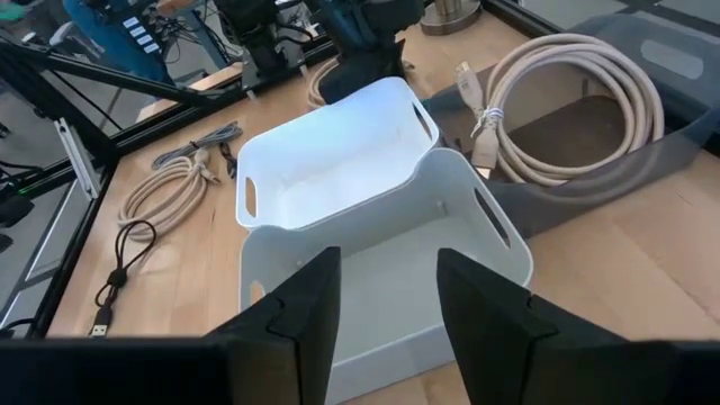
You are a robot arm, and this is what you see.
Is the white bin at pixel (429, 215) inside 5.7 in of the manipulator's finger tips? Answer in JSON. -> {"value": false}
